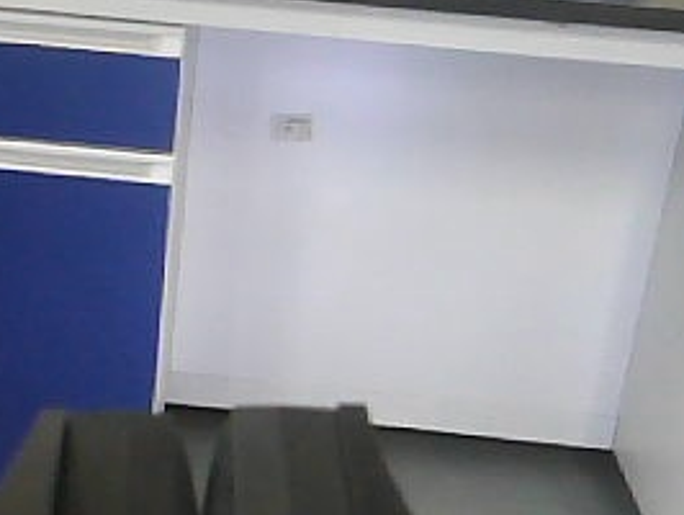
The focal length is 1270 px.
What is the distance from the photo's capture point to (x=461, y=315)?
6.104 ft

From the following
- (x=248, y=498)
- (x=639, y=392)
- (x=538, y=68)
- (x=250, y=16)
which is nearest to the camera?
(x=248, y=498)

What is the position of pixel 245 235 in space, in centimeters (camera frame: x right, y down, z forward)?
(-13.7, -3.0, 179.9)

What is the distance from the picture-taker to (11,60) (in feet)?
4.34

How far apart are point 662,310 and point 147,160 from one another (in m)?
0.77

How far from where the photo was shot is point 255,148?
1748 mm

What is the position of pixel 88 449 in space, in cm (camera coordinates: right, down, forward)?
(-2.0, 1.5, 10.0)

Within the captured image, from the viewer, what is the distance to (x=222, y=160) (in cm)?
175.3

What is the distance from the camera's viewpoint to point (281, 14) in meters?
1.30

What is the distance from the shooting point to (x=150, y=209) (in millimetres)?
1399

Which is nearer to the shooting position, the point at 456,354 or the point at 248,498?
the point at 248,498

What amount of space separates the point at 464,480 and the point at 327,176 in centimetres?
48.0

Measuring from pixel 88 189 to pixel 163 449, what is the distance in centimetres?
131.4

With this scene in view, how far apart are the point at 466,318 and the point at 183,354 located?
41.6 centimetres

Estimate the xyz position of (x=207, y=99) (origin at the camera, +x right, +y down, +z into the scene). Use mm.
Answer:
(-184, -217, 1716)

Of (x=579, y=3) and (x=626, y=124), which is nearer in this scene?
(x=579, y=3)

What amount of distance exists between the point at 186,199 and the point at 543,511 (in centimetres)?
65.7

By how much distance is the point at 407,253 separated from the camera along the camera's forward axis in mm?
1820

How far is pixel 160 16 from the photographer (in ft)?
4.27

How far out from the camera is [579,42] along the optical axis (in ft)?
4.37

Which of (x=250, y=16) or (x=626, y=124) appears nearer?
(x=250, y=16)

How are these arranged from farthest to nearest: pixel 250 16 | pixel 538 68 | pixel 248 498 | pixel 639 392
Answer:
pixel 639 392, pixel 538 68, pixel 250 16, pixel 248 498

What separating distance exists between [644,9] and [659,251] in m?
0.56
